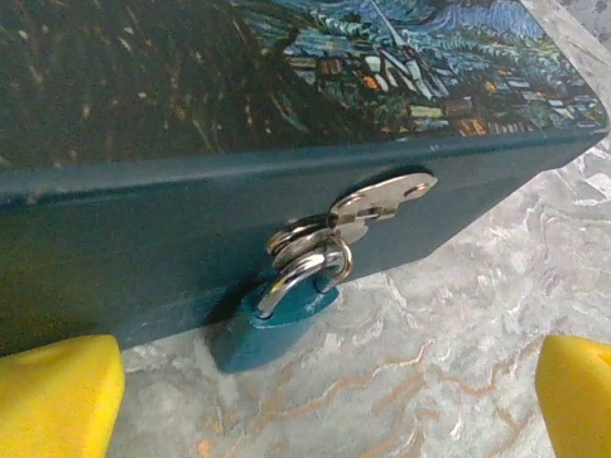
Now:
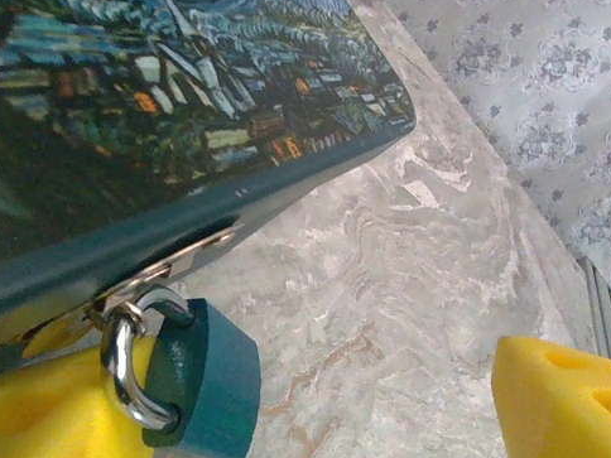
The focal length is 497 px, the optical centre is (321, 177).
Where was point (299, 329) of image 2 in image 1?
[495, 320]
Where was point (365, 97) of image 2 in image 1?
[552, 102]
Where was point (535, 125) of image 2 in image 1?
out of view
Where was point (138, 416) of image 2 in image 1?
moved
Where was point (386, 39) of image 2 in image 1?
[551, 29]
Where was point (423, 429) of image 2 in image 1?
out of view
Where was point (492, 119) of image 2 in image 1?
out of view
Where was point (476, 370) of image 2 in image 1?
out of view
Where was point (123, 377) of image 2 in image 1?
moved
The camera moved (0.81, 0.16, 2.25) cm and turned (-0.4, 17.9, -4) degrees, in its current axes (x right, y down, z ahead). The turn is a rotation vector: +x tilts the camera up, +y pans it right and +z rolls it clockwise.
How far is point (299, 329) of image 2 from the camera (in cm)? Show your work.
Same point in image 1: (495, 320)
Lens distortion: small
With the camera's turn undone = (495, 320) rotated by (0.4, -17.9, 4) degrees = (324, 315)
Shift in x = 324 − 299 = 25 px
Pixels from centre = 324 − 321 = 3 px
Depth = (focal length × move right − pixels from centre × move ahead) / shift = (497 × 0.81 − 3 × 2.25) / 25 = (402.57 − 6.75) / 25 = 395.82 / 25 = 15.8 cm
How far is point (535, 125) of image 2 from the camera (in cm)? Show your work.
Same point in image 1: out of view, so can't triangulate
Depth by eye ≈ 53.5 cm
